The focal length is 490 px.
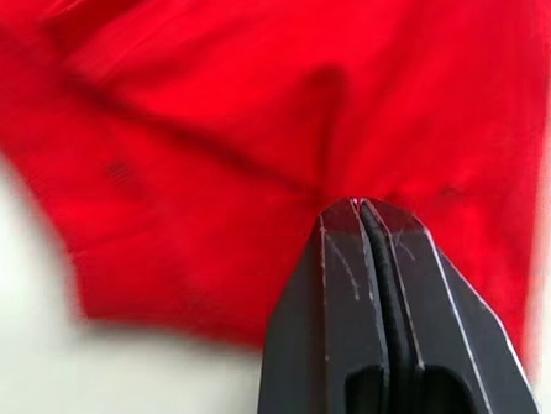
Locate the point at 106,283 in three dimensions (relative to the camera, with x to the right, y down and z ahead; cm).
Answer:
(-3.0, 1.4, 9.0)

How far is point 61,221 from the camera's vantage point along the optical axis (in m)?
0.092

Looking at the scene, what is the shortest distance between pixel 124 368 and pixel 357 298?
0.047 m

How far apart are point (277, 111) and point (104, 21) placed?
0.132 feet

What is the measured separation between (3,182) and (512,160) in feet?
0.364

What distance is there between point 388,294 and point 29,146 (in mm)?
73

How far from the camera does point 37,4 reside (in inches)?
3.88

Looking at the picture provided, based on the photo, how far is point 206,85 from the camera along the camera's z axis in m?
0.102

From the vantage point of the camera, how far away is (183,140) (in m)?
0.099

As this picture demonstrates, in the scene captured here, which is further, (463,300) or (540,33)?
(540,33)

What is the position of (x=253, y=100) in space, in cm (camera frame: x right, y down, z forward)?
(-0.5, -2.3, 10.3)

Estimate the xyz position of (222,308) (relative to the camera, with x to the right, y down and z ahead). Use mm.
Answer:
(-10, 18, 91)

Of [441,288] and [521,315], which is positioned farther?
[521,315]

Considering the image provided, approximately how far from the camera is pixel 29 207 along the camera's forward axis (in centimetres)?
9.2

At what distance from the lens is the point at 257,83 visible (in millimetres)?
105

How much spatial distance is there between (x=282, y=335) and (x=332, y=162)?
49 mm

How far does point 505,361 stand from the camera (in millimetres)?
57

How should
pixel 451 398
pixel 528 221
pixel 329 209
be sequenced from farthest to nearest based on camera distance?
pixel 528 221
pixel 329 209
pixel 451 398

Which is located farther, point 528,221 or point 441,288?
point 528,221

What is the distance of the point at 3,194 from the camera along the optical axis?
92 mm

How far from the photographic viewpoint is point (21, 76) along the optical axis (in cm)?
9.6

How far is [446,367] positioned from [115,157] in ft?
0.234

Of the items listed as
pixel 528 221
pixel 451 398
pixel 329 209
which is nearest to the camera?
pixel 451 398
